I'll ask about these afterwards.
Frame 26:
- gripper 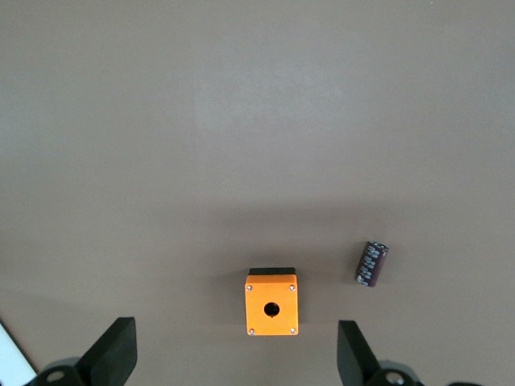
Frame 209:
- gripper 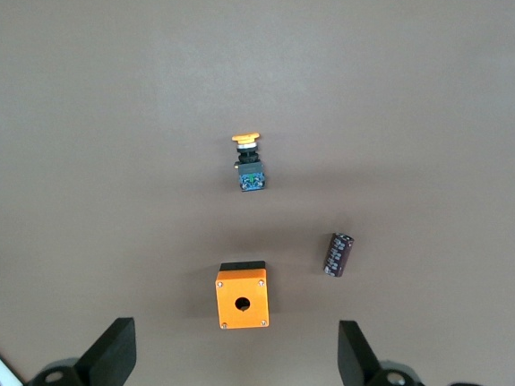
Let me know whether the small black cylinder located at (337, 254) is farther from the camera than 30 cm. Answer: Yep.
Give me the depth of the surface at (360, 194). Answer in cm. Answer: 51.9 cm.
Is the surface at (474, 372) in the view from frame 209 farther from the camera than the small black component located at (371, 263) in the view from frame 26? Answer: Yep.
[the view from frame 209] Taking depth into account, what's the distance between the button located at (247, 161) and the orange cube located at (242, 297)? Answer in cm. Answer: 19.3 cm.
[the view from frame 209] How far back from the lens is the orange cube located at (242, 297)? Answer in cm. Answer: 49.1 cm.
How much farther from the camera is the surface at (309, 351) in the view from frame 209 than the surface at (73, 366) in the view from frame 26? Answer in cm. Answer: 46.1 cm.
